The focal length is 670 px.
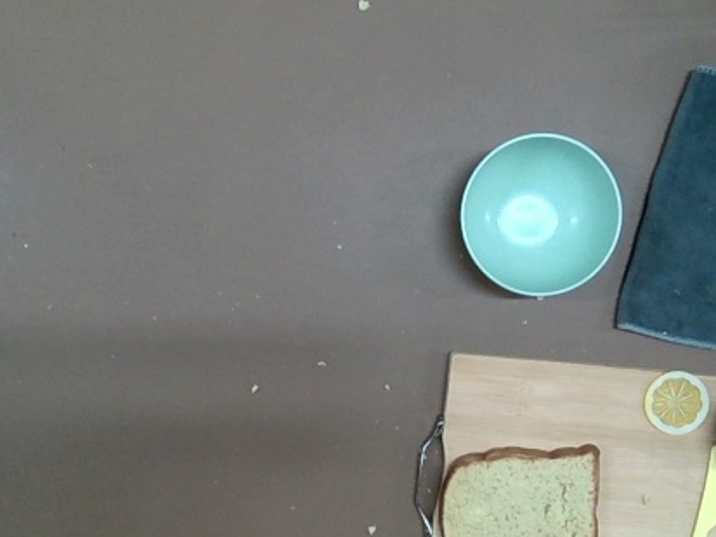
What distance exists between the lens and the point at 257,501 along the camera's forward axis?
0.617 metres

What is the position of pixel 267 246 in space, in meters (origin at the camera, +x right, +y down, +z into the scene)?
(-0.081, -0.019, 0.612)

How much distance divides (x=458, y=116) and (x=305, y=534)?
409 millimetres

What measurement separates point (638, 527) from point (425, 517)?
7.76 inches

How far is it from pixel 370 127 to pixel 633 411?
0.349 m

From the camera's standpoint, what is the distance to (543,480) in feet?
1.954

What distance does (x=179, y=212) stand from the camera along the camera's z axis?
614mm

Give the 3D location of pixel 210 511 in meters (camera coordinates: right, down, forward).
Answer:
(-0.139, 0.230, 0.619)

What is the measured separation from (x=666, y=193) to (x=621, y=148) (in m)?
0.057

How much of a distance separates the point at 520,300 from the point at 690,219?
16.7 cm

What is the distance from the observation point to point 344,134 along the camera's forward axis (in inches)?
23.96

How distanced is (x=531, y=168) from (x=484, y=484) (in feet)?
0.935

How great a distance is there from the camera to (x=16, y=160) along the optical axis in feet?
2.031

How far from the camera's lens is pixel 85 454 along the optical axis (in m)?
0.621

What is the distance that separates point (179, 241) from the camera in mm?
615

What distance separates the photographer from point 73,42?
2.019 ft

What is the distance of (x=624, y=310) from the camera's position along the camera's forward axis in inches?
23.59

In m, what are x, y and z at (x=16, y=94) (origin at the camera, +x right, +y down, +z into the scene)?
(-0.307, -0.156, 0.618)
